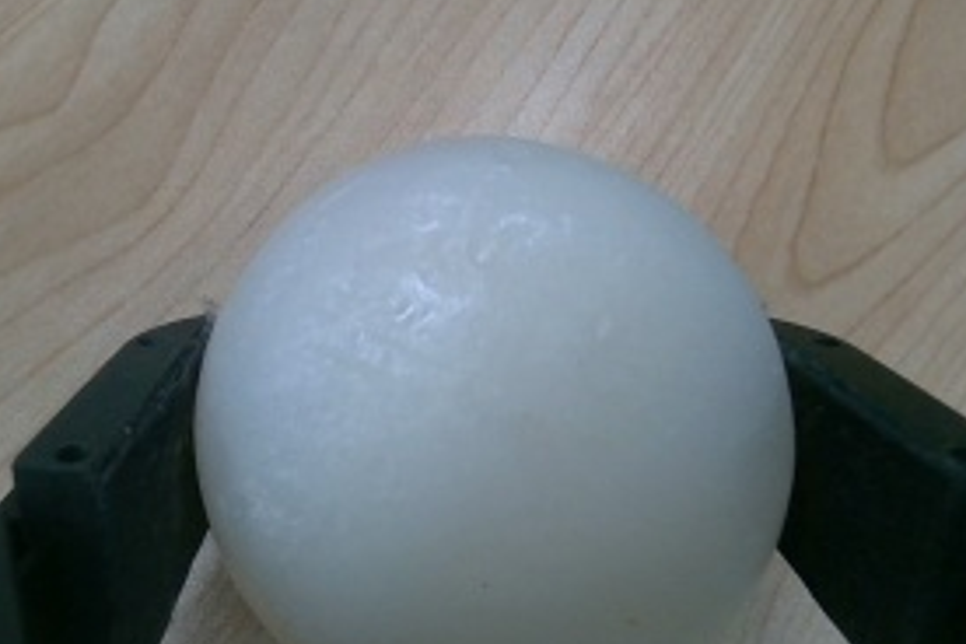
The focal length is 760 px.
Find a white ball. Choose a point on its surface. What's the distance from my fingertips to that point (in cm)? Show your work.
Where the fingertips would meet: pixel (464, 365), depth ≈ 11.2 cm
White ball: pixel (495, 414), depth ≈ 6.6 cm
Forward = object depth - fingertip depth = 6.6 - 11.2 = -4.6 cm
Right of the fingertips ≈ -0.2 cm
Down from the fingertips ≈ 0.2 cm
Distance = √(forward² + right² + down²) = √((-4.6)² + (-0.2)² + 0.2²) = 4.6 cm
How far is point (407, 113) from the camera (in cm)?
12.7
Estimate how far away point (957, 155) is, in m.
0.124
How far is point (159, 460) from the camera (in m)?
0.076
